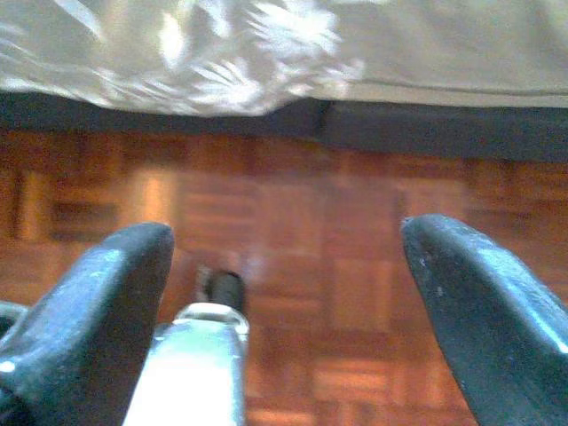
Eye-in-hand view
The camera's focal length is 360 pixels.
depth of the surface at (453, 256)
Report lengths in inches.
3in
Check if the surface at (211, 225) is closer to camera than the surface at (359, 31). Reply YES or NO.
NO
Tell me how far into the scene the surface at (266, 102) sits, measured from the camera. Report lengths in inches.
16in
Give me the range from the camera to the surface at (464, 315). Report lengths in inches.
3in
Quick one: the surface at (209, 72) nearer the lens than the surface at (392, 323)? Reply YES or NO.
YES
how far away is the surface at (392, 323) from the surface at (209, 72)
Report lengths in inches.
22in
